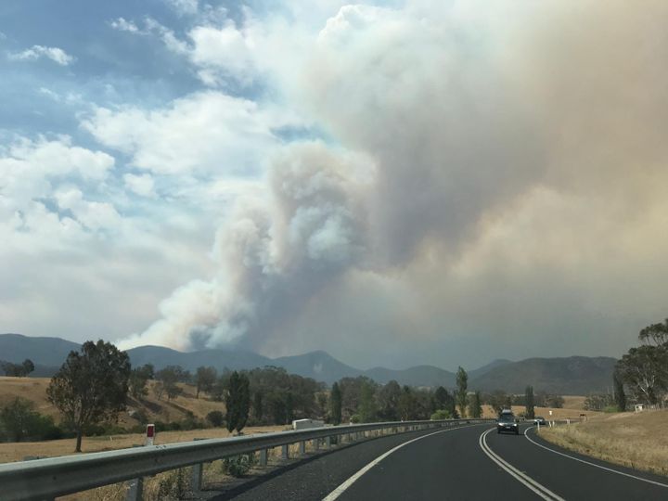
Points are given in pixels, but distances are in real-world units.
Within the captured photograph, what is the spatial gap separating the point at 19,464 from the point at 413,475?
10443 millimetres

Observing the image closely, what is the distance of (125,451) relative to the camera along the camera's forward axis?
7996 mm

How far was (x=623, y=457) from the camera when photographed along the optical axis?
24547mm

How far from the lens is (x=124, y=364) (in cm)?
7200

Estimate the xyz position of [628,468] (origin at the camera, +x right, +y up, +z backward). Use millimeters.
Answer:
(9452, -7011, -18188)

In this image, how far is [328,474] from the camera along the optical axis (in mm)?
14000

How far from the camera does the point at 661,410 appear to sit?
7675 centimetres

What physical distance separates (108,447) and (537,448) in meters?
41.5

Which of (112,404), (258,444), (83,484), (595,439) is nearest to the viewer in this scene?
(83,484)

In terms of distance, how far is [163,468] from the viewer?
356 inches

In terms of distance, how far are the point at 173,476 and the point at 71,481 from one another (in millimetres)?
4363

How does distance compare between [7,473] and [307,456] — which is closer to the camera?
[7,473]

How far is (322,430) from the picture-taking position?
2422 cm

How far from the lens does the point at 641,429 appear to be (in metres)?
54.6

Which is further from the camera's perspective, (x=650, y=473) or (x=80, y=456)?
(x=650, y=473)

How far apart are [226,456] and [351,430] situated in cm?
2000

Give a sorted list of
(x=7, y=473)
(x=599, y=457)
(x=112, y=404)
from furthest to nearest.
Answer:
(x=112, y=404), (x=599, y=457), (x=7, y=473)

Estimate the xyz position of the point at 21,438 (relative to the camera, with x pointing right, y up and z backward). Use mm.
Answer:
(-40553, -24404, -73625)

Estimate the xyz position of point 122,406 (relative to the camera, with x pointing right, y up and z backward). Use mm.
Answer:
(-26462, -19513, -70750)

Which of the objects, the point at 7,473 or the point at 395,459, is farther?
the point at 395,459

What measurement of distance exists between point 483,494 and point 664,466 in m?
13.9

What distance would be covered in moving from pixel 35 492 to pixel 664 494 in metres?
12.1

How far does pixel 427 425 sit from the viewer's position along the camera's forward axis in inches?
2557
